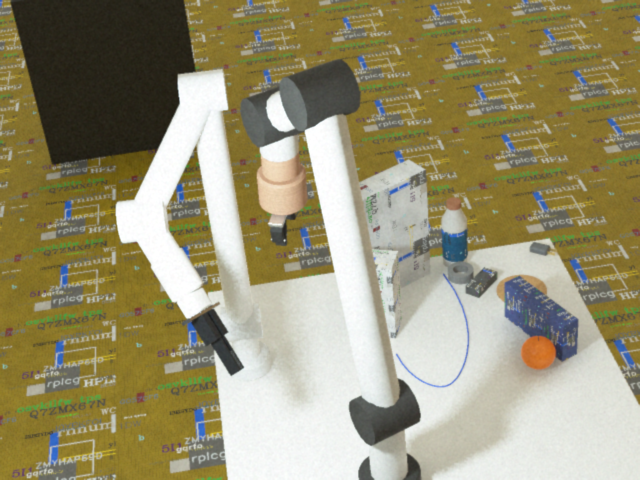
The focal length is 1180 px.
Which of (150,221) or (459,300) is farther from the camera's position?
(459,300)

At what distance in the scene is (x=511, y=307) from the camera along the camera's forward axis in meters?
2.331

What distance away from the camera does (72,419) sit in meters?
3.183

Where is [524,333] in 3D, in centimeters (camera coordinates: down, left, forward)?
(18.3, -40.1, 232.1)

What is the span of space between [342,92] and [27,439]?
5.970ft

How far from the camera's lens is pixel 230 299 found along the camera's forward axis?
2.183 m

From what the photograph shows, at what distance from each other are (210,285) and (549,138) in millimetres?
1347

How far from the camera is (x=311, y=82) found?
166.7 cm

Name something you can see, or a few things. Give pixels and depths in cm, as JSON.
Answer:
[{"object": "box", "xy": [481, 282], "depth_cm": 243.2}]

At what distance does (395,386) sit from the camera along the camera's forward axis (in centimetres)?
189.2

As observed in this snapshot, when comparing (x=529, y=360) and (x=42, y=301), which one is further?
(x=42, y=301)

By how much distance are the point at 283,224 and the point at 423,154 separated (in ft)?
7.351

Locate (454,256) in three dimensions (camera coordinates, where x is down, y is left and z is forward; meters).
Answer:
(0.035, -0.283, 2.494)

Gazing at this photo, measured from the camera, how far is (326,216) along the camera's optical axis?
1.769 meters

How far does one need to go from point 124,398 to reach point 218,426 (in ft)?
0.982

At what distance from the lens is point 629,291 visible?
11.204ft

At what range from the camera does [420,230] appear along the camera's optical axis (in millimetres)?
2429

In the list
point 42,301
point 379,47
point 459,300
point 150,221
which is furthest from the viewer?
point 379,47
